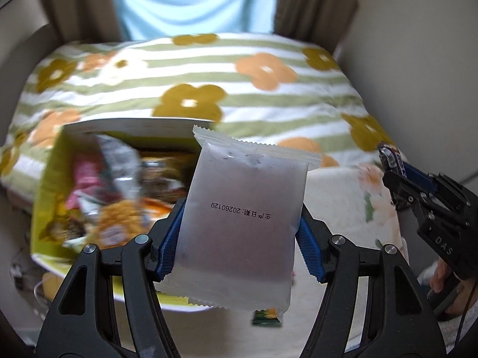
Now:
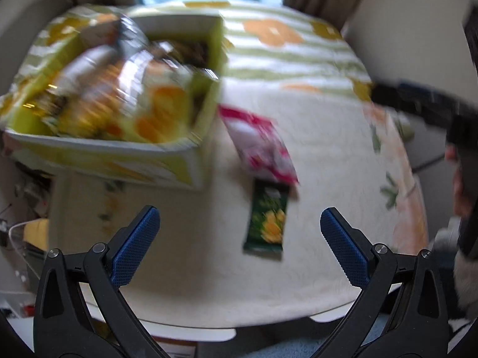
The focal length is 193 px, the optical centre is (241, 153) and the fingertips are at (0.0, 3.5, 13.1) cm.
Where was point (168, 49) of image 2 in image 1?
[162, 172]
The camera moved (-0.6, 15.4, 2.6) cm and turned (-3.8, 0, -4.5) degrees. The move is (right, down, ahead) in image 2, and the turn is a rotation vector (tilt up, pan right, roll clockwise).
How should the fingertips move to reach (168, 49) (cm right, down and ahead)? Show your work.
Match in image 1: (162, 172)
Lens distortion: too large to triangulate
Depth ≈ 24.8 cm
Right of the camera ≈ -11.1 cm
Down from the camera ≈ -15.9 cm
From the fingertips = (right, down, depth) − fingertips = (-11.1, -15.9, 24.8) − (0.0, 3.5, 13.1) = (-11.1, -19.4, 11.7) cm
If I closed now, would that point be between the fingertips? no
